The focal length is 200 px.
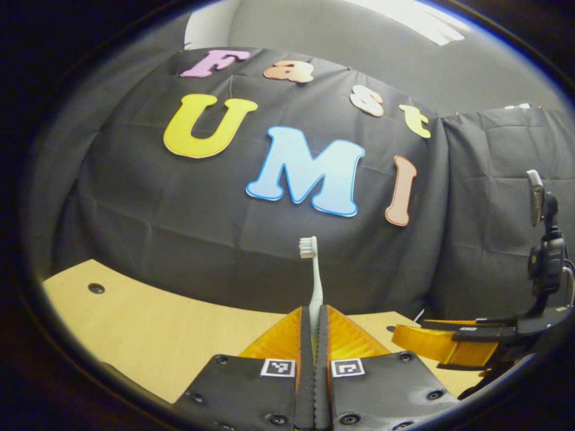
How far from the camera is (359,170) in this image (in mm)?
767

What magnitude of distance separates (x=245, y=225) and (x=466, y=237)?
1.04 m

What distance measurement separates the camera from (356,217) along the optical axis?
75.3cm

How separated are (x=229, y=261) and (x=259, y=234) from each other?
0.16 m

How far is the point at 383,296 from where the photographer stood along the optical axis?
0.75 metres

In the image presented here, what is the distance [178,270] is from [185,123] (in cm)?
66.8

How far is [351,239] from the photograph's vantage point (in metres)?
0.74

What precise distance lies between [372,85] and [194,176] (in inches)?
44.86

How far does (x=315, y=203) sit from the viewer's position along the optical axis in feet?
2.36

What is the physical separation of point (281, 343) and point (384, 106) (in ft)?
3.98

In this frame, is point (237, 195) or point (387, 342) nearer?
point (387, 342)

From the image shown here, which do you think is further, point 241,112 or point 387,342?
point 241,112

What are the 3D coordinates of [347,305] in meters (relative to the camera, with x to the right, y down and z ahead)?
(0.249, 0.444, 0.713)

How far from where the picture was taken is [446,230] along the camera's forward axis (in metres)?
0.77

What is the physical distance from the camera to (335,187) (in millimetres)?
741

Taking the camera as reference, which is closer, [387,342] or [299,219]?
[387,342]

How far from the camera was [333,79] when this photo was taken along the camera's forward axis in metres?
0.78

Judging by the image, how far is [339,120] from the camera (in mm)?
763

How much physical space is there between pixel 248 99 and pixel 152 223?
0.70m

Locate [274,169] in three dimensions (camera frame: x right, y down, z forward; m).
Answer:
(-0.054, -0.197, 0.700)

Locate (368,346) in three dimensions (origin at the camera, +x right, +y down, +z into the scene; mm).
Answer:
(37, 74, 67)
